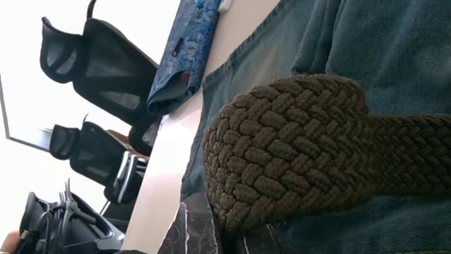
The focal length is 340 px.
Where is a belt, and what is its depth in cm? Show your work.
Position in the image: (287, 145)
Endpoints: (324, 76), (345, 209)
Size in the image = √((345 − 324)² + (209 − 76)²) = 135 px
Real size ≈ 3.1 cm
Distance = focal length × real size ÷ size in the image = 340 × 3.1 ÷ 135 = 7.8 cm
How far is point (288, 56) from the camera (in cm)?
31.1
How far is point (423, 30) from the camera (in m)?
0.165
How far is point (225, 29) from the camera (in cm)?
53.6
